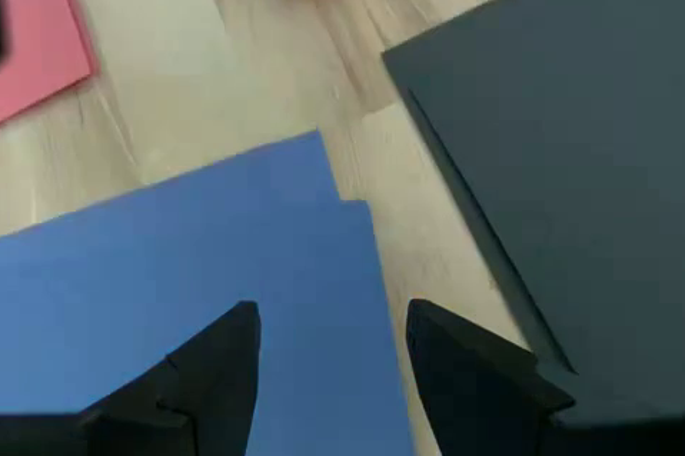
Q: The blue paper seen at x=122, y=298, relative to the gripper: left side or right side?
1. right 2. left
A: 2. left
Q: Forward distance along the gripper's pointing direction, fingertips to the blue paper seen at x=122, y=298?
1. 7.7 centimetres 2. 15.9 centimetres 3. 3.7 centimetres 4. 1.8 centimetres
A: 3. 3.7 centimetres
